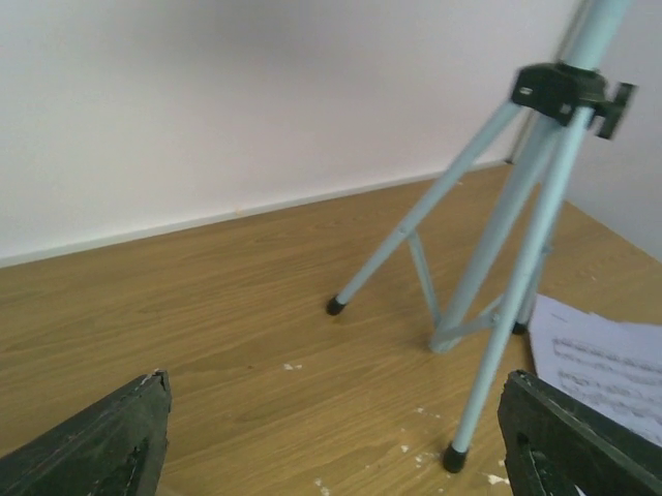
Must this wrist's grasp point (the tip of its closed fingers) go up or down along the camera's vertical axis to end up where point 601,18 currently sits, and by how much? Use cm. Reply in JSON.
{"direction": "up", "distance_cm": 17.1}

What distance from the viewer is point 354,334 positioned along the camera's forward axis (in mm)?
466

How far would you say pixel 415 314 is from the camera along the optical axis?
1.647 feet

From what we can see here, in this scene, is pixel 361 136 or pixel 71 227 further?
pixel 361 136

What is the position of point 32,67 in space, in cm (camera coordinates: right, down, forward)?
(-29.3, -18.2, 39.6)

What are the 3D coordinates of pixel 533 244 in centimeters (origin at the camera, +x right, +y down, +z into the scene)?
(14.1, -0.6, 28.0)

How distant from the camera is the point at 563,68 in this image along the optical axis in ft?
0.822

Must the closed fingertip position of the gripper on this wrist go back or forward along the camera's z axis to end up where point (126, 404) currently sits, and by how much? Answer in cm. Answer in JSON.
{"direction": "back", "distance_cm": 1.9}

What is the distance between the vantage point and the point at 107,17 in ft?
1.310

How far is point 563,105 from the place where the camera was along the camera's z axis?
25.1cm

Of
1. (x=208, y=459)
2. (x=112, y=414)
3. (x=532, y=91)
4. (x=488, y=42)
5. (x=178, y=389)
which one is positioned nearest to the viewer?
(x=112, y=414)

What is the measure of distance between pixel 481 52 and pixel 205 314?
1.978ft

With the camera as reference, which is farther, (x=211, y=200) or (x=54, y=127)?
(x=211, y=200)

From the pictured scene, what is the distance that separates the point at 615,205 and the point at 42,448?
0.904 meters

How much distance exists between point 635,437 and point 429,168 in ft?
2.543

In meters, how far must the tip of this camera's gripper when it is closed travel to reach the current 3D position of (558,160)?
0.239

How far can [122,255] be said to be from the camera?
1.670 feet

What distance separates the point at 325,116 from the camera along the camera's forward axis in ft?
1.970

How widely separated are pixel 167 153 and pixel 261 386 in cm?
31.8

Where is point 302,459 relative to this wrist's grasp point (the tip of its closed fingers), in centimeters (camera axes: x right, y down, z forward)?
(-2.4, 14.8, 26.0)

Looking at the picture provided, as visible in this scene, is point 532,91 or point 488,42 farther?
point 488,42

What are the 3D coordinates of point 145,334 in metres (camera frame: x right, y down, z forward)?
(-0.195, 0.087, 0.429)

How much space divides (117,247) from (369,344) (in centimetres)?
34.2

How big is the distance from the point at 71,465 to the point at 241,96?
1.700 ft

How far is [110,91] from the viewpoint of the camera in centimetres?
44.2

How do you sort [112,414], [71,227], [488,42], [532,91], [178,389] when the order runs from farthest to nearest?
[488,42], [71,227], [178,389], [532,91], [112,414]

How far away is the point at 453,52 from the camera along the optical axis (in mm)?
642
